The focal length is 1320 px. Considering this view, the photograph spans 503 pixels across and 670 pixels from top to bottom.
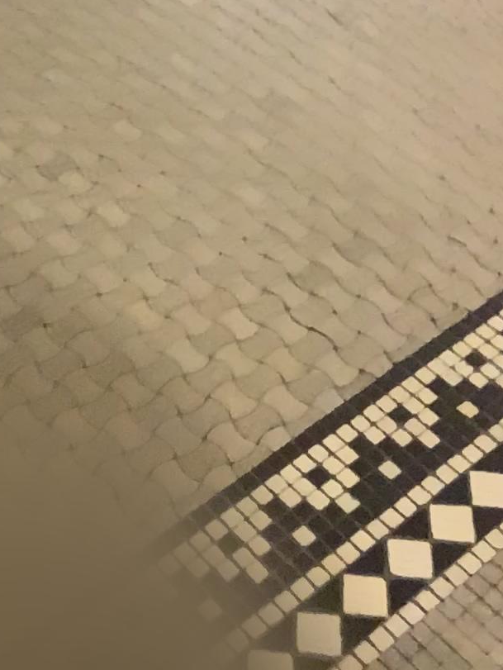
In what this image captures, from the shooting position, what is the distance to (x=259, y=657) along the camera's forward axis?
4.17ft

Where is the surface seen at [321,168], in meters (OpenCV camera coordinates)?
(0.09, -0.22, 1.74)

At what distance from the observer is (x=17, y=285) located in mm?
1560

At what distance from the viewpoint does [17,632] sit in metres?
1.26

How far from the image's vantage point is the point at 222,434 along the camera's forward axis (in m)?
1.44

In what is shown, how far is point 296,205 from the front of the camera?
1.69 meters

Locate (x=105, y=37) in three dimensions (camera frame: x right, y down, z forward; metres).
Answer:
(-0.22, -0.44, 1.92)

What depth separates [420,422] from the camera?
4.82 feet

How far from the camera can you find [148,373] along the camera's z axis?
149 cm

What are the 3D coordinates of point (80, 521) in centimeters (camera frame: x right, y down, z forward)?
(-17, 19, 135)

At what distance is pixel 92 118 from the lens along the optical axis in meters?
1.78

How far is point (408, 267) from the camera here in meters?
1.63
